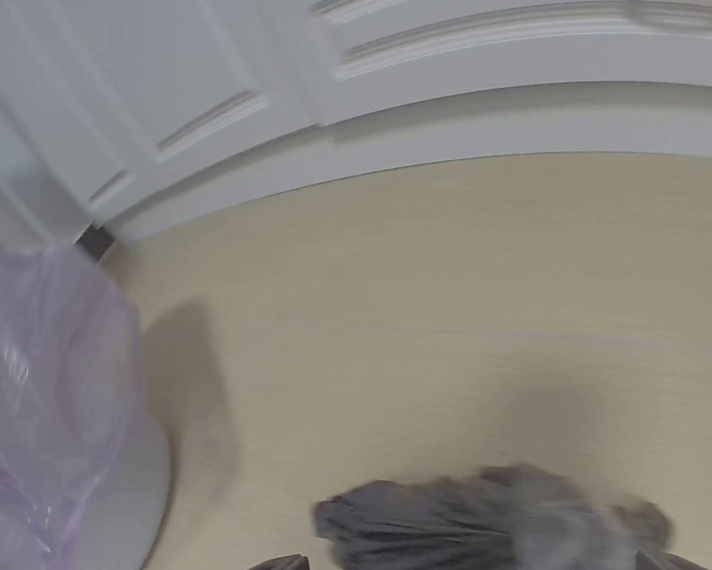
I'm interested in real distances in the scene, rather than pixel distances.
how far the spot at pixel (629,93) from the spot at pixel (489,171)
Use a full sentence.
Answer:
Going straight from the spot at pixel (629,93) to the spot at pixel (489,171) covers 16.7 centimeters.
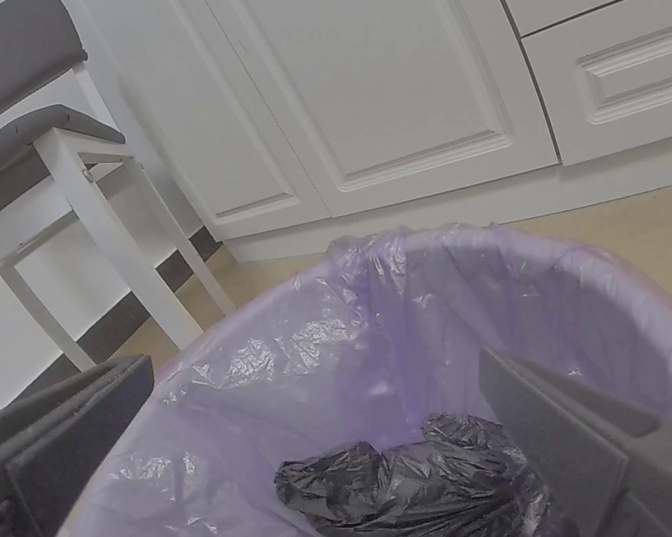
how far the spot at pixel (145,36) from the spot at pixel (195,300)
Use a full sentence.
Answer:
Going straight from the spot at pixel (145,36) to the spot at pixel (195,300) covers 65.0 centimeters.
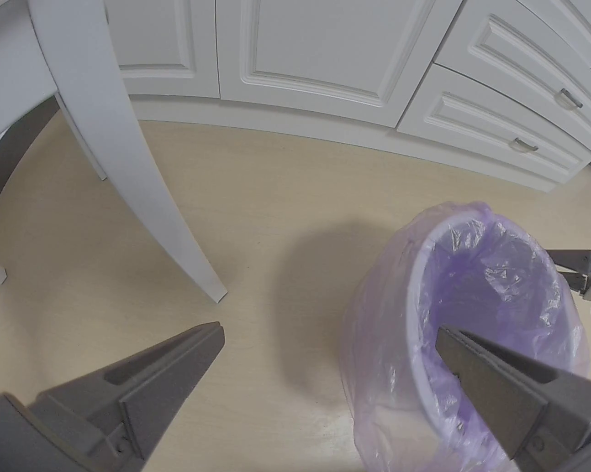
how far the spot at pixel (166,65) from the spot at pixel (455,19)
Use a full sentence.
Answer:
Going straight from the spot at pixel (166,65) to the spot at pixel (455,19) covers 55.4 centimeters.
